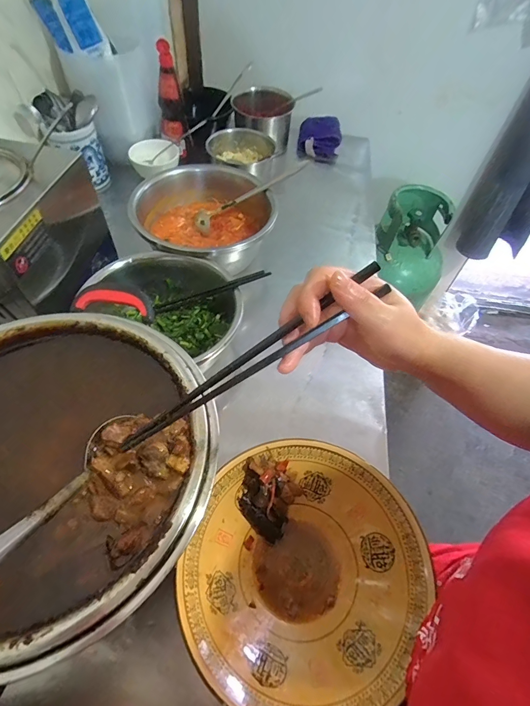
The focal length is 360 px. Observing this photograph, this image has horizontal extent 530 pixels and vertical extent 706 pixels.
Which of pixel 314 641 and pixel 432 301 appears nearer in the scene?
pixel 314 641

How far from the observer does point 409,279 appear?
1.124 m

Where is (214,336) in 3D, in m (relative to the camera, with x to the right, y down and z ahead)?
(-0.078, -0.026, 0.559)

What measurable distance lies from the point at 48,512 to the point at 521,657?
0.267 m

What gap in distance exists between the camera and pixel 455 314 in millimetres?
1437

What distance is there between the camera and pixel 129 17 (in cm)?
72.2

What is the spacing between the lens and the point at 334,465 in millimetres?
423

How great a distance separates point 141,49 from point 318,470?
33.20 inches

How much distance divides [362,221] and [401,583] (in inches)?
26.49

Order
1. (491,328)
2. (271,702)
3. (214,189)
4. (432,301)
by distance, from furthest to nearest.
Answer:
(491,328) > (432,301) > (214,189) > (271,702)

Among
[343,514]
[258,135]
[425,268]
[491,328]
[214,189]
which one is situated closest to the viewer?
[343,514]

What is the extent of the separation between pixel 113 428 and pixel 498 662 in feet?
0.926

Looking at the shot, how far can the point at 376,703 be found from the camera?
30.2cm

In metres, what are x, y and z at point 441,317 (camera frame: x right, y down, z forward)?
(0.721, -0.144, 1.480)

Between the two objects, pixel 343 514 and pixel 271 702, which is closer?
pixel 271 702

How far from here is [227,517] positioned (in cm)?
40.2

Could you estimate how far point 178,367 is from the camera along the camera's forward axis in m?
0.343

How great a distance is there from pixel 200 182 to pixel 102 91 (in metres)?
0.282

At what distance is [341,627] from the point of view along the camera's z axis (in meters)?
0.364

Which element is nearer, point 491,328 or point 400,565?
point 400,565

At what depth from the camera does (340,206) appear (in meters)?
0.793

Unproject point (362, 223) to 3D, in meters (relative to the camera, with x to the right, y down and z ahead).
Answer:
(0.210, -0.280, 0.784)

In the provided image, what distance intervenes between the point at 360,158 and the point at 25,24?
0.737 meters
